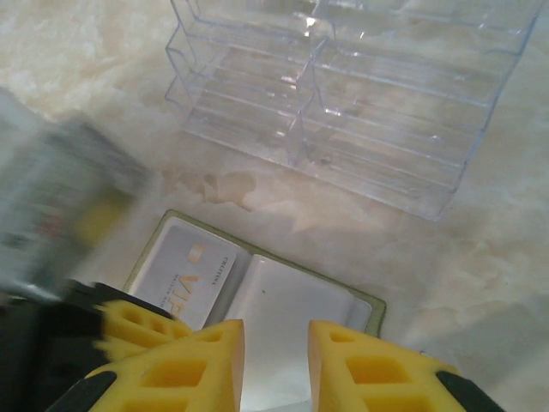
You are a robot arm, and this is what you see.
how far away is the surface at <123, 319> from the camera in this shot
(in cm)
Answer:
12.5cm
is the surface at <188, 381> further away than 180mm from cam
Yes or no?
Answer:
no
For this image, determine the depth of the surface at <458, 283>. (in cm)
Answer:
18.4cm
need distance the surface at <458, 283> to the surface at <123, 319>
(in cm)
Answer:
16.8cm
